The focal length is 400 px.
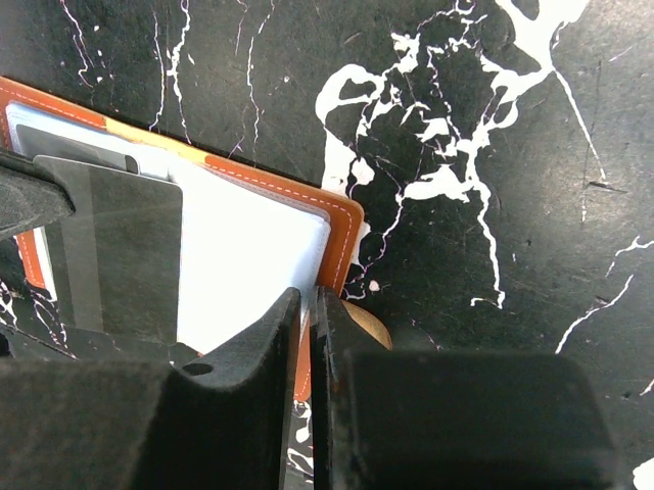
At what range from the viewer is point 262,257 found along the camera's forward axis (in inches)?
5.97

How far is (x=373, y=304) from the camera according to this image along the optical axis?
151mm

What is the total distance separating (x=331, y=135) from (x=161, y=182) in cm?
6.7

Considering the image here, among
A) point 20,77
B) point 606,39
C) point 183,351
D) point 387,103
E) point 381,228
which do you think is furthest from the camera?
point 183,351

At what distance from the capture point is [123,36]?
131mm

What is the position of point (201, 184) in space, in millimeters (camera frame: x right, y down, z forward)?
(-45, -23, 145)

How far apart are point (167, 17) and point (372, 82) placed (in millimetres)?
68

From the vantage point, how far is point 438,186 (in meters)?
0.120

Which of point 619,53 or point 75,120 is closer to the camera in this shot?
point 619,53

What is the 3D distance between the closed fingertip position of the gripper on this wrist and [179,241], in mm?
56

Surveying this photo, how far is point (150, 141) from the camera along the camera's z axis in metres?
0.145

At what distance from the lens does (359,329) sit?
10.0 cm

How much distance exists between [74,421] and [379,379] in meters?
0.025

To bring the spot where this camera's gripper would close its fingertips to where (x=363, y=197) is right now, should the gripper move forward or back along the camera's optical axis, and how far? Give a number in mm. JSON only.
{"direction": "back", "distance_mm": 19}

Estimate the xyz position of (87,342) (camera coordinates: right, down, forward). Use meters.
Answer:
(-0.145, 0.056, 0.240)

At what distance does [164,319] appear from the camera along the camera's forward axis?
7.24 inches

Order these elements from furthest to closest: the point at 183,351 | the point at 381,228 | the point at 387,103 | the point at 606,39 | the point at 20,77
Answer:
the point at 183,351
the point at 20,77
the point at 381,228
the point at 387,103
the point at 606,39

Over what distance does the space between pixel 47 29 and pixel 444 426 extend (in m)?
0.177

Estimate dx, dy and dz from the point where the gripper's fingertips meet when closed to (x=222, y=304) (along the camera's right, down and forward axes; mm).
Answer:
(-37, 7, 23)

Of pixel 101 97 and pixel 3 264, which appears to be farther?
pixel 3 264

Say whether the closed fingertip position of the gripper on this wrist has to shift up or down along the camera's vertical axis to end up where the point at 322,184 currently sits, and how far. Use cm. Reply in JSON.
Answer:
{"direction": "up", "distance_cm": 3.8}

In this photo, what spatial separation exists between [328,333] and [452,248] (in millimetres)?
56

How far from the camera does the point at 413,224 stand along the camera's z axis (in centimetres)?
12.9

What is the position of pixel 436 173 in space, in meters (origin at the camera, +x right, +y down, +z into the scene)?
(0.032, -0.022, 0.119)

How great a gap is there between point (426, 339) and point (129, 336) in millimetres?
140

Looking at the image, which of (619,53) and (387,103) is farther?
(387,103)

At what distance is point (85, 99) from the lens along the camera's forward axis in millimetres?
149
